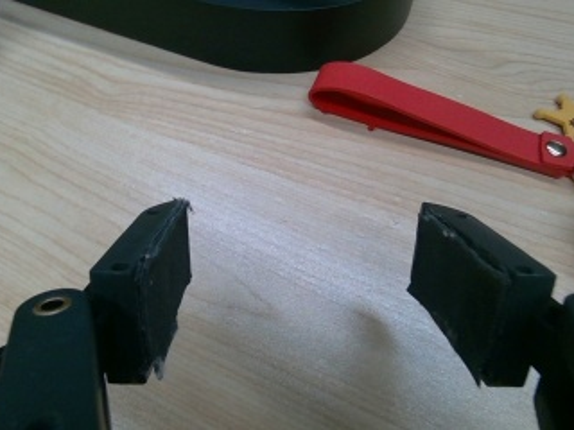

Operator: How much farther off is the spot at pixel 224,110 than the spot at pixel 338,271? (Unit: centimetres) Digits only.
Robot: 3.7
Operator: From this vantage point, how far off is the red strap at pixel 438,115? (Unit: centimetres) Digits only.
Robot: 15.3
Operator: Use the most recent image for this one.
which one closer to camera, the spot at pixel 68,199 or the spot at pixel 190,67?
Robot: spot at pixel 68,199
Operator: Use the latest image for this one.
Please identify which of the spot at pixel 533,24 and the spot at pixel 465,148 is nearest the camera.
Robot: spot at pixel 465,148
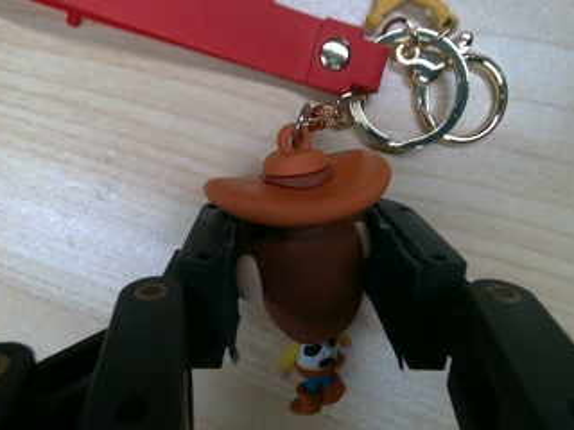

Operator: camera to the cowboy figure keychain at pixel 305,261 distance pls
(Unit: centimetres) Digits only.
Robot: 8.1
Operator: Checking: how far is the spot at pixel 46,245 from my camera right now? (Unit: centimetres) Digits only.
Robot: 10.8
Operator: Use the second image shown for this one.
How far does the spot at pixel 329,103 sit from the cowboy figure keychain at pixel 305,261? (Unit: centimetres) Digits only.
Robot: 4.7
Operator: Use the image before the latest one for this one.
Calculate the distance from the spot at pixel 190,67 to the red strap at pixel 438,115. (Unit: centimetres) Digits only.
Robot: 11.0
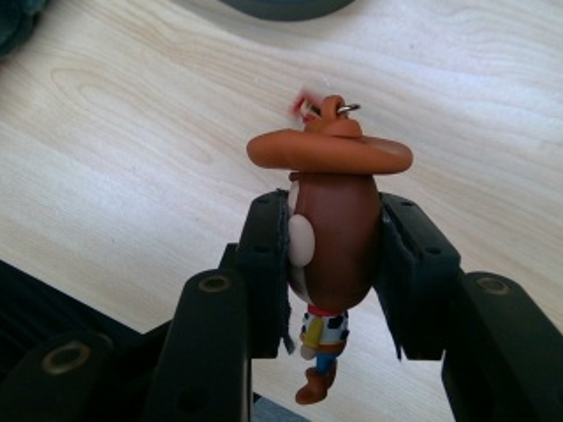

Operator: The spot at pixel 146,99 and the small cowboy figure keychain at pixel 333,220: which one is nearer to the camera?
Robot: small cowboy figure keychain at pixel 333,220
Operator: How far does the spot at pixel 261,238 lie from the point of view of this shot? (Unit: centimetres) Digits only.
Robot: 7.9
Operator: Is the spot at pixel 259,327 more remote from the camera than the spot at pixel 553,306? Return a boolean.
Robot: False
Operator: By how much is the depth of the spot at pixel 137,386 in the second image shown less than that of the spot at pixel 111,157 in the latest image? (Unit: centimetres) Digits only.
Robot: 22.0
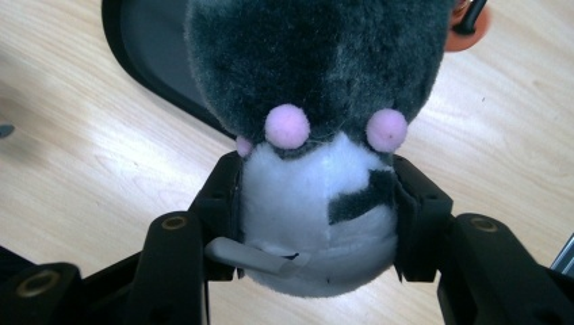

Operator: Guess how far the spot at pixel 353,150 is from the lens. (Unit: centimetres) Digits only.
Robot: 7.6
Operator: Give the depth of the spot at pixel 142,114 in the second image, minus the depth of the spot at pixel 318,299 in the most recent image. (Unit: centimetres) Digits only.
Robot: -21.4
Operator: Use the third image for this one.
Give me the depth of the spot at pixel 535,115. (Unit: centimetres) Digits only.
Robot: 23.2
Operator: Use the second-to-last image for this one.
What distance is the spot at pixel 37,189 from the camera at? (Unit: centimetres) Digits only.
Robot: 27.8
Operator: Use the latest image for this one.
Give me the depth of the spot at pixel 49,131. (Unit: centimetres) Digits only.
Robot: 30.8
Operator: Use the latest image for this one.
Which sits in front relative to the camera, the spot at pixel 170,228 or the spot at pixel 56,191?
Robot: spot at pixel 170,228
